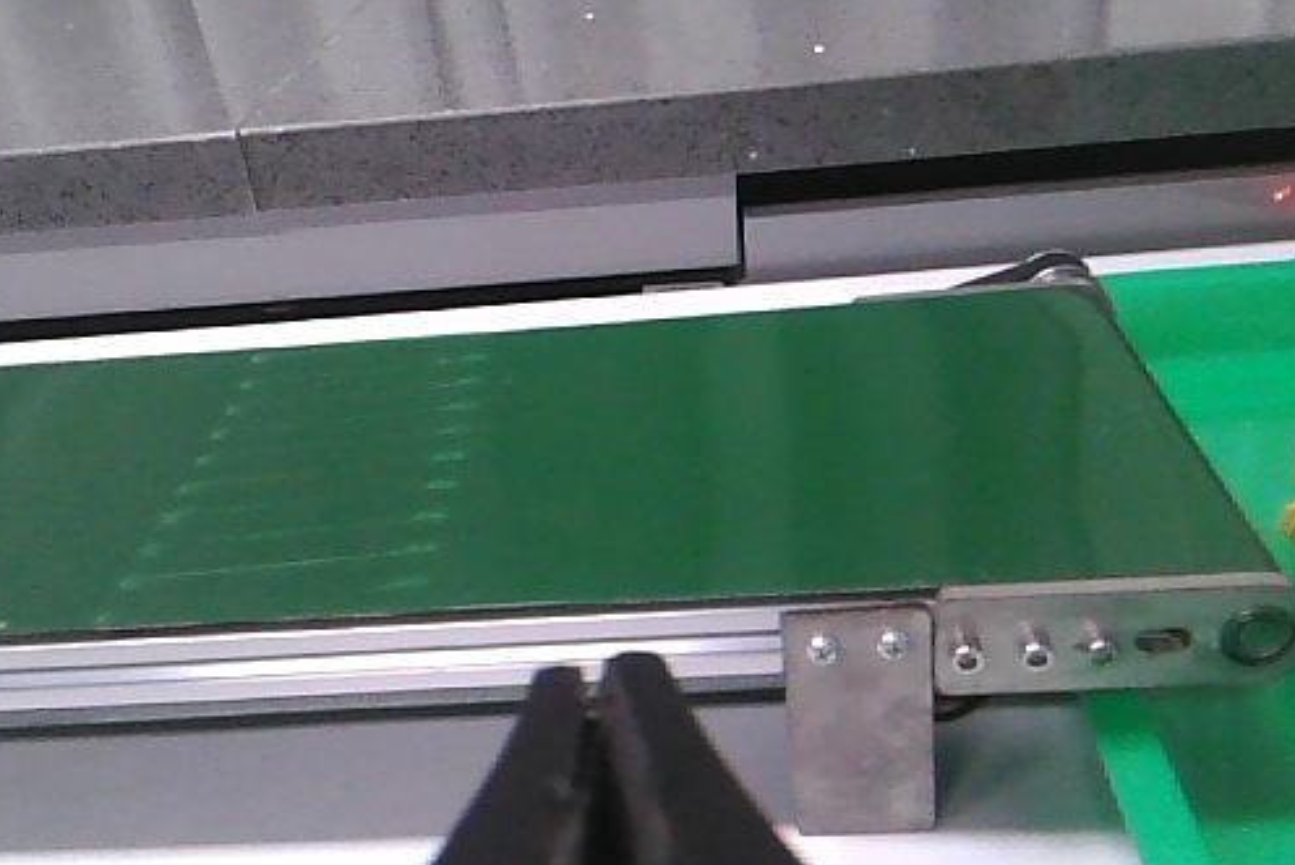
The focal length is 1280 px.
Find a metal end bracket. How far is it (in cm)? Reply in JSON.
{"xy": [862, 712], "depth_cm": 30.3}
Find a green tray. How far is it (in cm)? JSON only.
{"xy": [1249, 855], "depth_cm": 29.9}
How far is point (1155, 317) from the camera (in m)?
0.49
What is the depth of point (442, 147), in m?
0.57
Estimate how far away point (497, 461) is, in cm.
35.9
